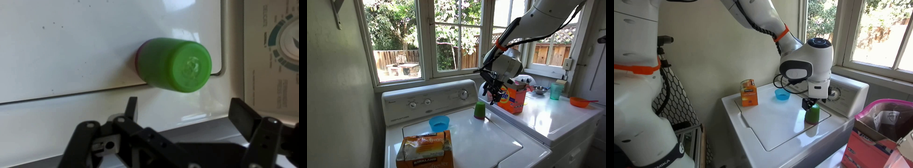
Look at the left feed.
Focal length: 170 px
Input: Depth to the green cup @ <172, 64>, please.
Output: It's roughly 174 millimeters from the lens.
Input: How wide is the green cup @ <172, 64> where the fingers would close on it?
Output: 58 millimeters or so.
